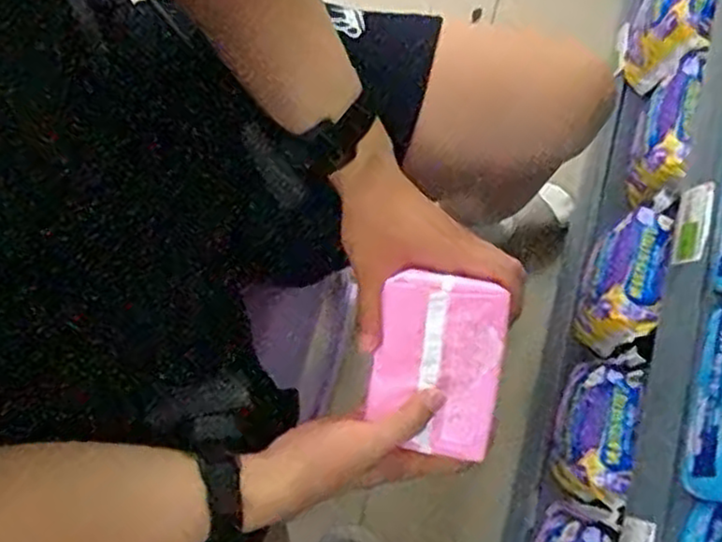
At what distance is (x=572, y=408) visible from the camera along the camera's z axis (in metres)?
0.811

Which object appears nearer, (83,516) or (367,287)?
(83,516)

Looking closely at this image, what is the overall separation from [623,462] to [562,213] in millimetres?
437

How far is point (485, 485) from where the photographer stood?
94.1 centimetres

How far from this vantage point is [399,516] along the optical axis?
0.978 metres

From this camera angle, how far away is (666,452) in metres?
0.724

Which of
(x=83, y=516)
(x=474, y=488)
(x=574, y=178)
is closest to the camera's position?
(x=83, y=516)

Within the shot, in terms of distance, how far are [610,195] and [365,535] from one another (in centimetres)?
56.2

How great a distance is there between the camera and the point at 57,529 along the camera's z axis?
42.7 cm

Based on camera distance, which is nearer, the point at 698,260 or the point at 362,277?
the point at 362,277

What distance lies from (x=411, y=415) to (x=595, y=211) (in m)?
0.618

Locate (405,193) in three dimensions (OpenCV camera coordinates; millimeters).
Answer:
(32, -55, 526)

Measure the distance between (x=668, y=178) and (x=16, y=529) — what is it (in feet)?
2.427

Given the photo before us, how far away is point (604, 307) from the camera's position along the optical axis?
0.815 metres

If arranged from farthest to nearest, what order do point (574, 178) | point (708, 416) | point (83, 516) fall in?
1. point (574, 178)
2. point (708, 416)
3. point (83, 516)

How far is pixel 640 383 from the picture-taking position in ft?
2.522

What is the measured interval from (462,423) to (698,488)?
243 mm

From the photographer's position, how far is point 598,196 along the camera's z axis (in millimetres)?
1022

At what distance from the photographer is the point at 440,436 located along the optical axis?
1.658ft

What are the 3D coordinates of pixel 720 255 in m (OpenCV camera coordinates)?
(0.323, -0.014, 0.662)

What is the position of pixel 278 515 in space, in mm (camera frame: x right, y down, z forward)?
(-54, 159, 480)

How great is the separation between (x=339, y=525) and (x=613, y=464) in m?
0.401

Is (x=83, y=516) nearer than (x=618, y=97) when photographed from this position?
Yes
